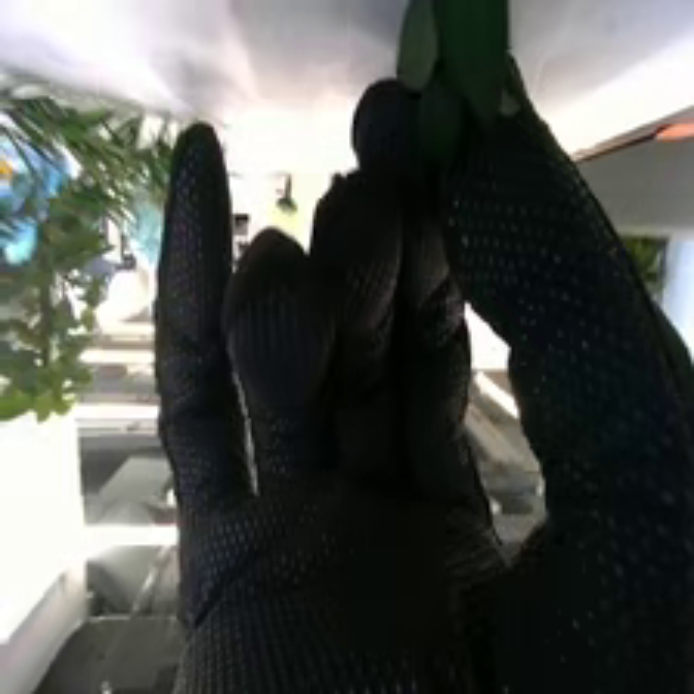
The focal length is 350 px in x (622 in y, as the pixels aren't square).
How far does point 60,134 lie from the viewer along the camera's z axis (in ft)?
0.342

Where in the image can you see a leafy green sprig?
(472, 44)
